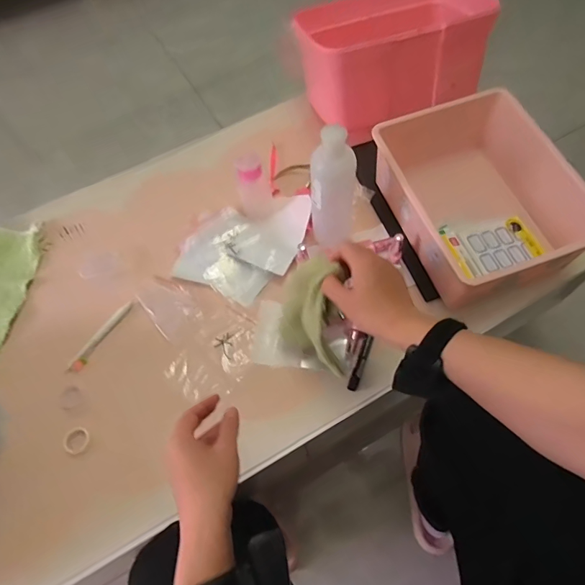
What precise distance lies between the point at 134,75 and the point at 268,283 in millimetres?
1310

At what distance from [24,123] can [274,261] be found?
1.460 m

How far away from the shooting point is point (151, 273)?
0.690m

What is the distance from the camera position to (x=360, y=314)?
1.408ft

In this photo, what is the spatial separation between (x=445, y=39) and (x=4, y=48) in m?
1.748

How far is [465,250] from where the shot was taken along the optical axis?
64.2cm

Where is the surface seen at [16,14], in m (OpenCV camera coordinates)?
(-1.042, -1.040, 1.708)

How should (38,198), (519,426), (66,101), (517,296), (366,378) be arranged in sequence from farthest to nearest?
(66,101)
(38,198)
(517,296)
(366,378)
(519,426)

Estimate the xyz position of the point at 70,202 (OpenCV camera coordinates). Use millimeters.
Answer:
(-437, -172, 854)

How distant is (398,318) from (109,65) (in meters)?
1.695

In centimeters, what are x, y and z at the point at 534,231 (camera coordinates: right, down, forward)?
(40.6, -9.9, 68.8)

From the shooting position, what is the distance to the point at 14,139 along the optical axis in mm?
1601

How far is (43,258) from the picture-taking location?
734 millimetres

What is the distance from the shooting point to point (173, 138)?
1453 millimetres

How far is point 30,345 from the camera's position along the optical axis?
2.096 feet

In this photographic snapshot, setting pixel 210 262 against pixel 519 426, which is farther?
pixel 210 262

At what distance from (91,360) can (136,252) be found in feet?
0.635

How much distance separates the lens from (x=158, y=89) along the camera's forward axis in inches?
60.86

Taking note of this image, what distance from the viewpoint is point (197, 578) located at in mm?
303

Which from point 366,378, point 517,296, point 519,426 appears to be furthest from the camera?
point 517,296

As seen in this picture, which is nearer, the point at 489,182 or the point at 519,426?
the point at 519,426

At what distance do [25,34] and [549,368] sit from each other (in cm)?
210.6

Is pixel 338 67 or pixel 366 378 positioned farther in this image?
pixel 338 67
